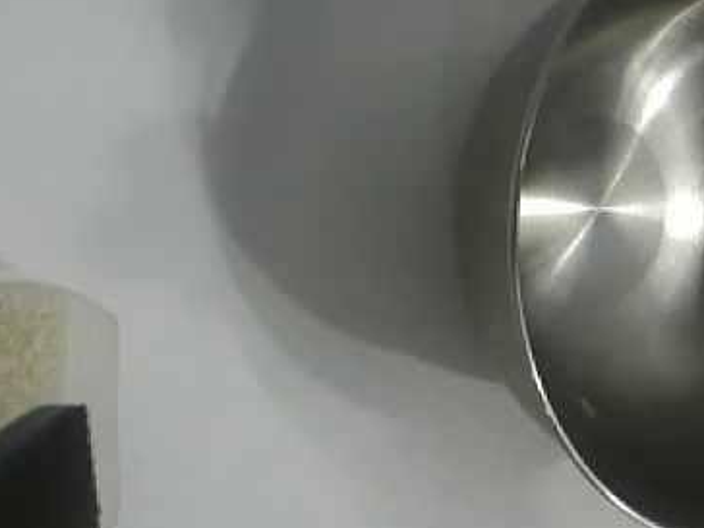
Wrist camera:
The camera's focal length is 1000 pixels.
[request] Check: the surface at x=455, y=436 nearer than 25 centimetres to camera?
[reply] No
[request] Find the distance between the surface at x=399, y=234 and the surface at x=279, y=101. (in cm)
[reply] 6.5 centimetres
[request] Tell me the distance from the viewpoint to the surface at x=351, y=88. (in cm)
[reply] 35.9 centimetres
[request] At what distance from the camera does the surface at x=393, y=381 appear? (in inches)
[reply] 14.7 inches
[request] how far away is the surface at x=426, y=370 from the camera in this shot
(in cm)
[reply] 37.7 centimetres
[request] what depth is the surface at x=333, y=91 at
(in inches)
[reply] 14.0 inches
